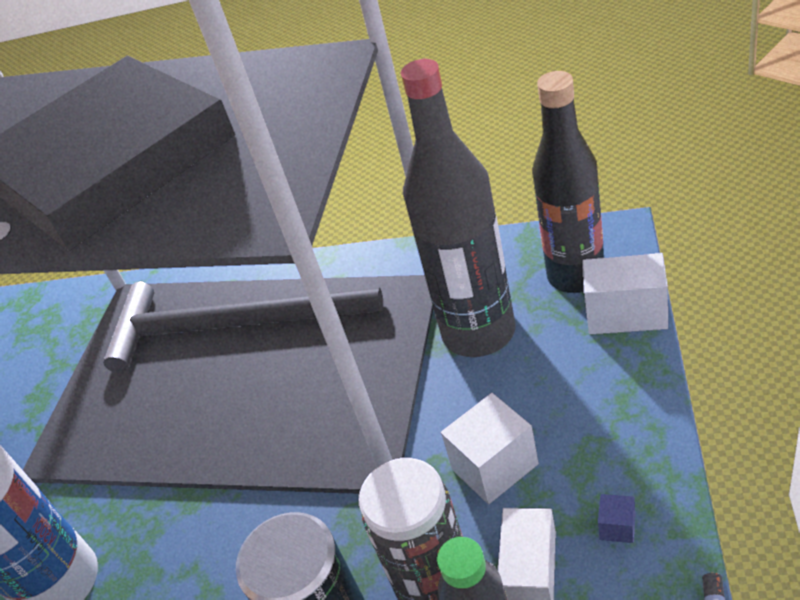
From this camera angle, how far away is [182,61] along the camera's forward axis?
0.828m

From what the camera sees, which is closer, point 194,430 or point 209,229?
point 209,229

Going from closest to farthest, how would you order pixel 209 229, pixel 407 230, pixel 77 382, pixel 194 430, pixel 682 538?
1. pixel 209 229
2. pixel 682 538
3. pixel 194 430
4. pixel 77 382
5. pixel 407 230

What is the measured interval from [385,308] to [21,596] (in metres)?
0.429

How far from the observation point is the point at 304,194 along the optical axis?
0.651 m

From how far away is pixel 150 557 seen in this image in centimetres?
81.7

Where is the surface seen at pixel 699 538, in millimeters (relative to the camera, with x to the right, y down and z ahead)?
(234, 186, 721)

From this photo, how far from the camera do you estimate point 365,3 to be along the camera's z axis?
2.473 ft

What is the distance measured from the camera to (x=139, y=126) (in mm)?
697

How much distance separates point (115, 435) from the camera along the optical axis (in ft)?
3.007

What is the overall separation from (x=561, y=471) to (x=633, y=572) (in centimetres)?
10.8

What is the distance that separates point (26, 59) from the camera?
3013 mm

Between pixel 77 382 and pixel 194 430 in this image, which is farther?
pixel 77 382

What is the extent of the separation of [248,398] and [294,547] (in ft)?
0.894

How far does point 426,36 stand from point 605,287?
1874mm

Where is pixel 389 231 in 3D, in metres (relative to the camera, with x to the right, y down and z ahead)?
(-0.023, -0.150, 2.020)

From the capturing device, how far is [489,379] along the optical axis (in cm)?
87.6
